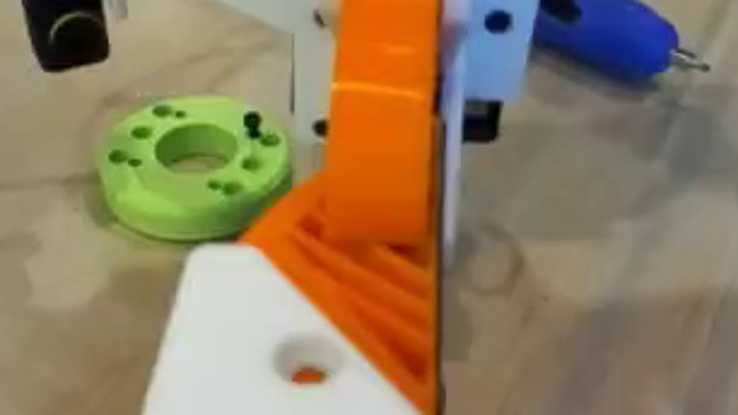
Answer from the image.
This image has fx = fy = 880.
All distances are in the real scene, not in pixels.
**Judging from the image, how far is the spot at pixel 220,124 from the spot at pixel 10,370? Reply in plain English.**
Best guess: 5.8 inches.

**Say how far the spot at pixel 580,404 is from the spot at pixel 100,119. Reply in plain English.**
About 11.0 inches.

**From the camera's point of view, is the spot at pixel 172,44 or the spot at pixel 10,370 farther away? Reply in plain English.**
The more distant is the spot at pixel 172,44.

**please estimate depth for the spot at pixel 3,247
Reply in plain English.**
Close to 15.4 inches.

**From where this photo was taken, how far away is the spot at pixel 126,25? Reply in plain English.**
Approximately 21.1 inches.

